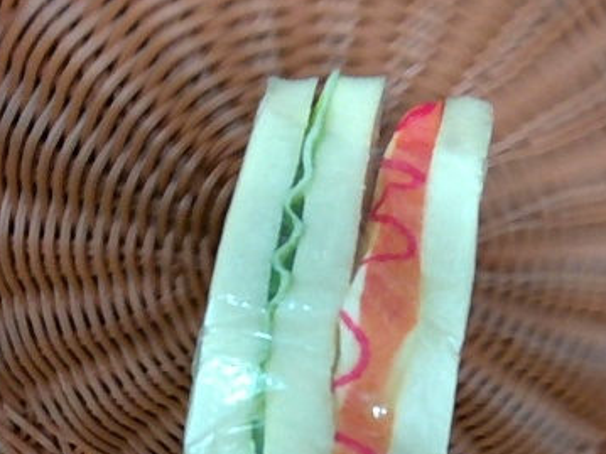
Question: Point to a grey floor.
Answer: I don't see the grey floor anywhere in the frame.

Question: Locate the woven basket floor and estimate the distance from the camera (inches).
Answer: [16, 208], 7.7 inches

